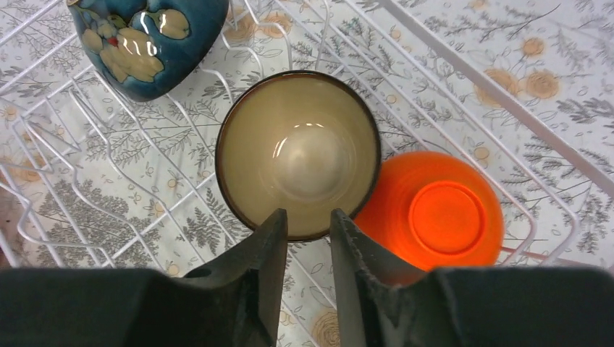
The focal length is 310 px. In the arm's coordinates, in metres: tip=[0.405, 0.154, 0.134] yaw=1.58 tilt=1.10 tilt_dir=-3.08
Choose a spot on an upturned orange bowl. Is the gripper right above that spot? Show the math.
Upturned orange bowl: at (434, 210)
Where the gripper would land: (318, 223)
Gap right in the picture ≈ 0.072 m
Gap up in the picture ≈ 0.006 m
Picture right, in the arm's axes = (cos(yaw), sin(yaw)) = (cos(1.58), sin(1.58)) = (-0.009, 1.000)
Picture up, in the arm's axes = (-sin(yaw), cos(yaw)) = (-1.000, -0.009)
Move = gap right * picture right + gap up * picture up = 0.072 * (-0.009, 1.000) + 0.006 * (-1.000, -0.009) = (-0.007, 0.072) m
Target = tip + move = (0.405, 0.154) + (-0.007, 0.072) = (0.398, 0.226) m
Length of the move = sqrt((-0.007)^2 + 0.072^2) = 0.072 m
Lined up (within 0.02 m)? 0.072 >= 0.02, so no
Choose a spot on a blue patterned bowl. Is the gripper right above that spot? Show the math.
Blue patterned bowl: at (145, 40)
Where the gripper would land: (318, 223)
Gap right in the picture ≈ -0.110 m
Gap up in the picture ≈ 0.119 m
Picture right, in the arm's axes = (cos(yaw), sin(yaw)) = (cos(1.58), sin(1.58)) = (-0.009, 1.000)
Picture up, in the arm's axes = (-sin(yaw), cos(yaw)) = (-1.000, -0.009)
Move = gap right * picture right + gap up * picture up = -0.110 * (-0.009, 1.000) + 0.119 * (-1.000, -0.009) = (-0.118, -0.111) m
Target = tip + move = (0.405, 0.154) + (-0.118, -0.111) = (0.287, 0.043) m
Length of the move = sqrt((-0.118)^2 + (-0.111)^2) = 0.162 m
Lined up (within 0.02 m)? 0.162 >= 0.02, so no
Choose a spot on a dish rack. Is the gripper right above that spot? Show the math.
Dish rack: at (72, 180)
Where the gripper would land: (318, 223)
Gap right in the picture ≈ -0.246 m
Gap up in the picture ≈ 0.049 m
Picture right, in the arm's axes = (cos(yaw), sin(yaw)) = (cos(1.58), sin(1.58)) = (-0.009, 1.000)
Picture up, in the arm's axes = (-sin(yaw), cos(yaw)) = (-1.000, -0.009)
Move = gap right * picture right + gap up * picture up = -0.246 * (-0.009, 1.000) + 0.049 * (-1.000, -0.009) = (-0.047, -0.246) m
Target = tip + move = (0.405, 0.154) + (-0.047, -0.246) = (0.358, -0.092) m
Length of the move = sqrt((-0.047)^2 + (-0.246)^2) = 0.250 m
Lined up (within 0.02 m)? 0.250 >= 0.02, so no
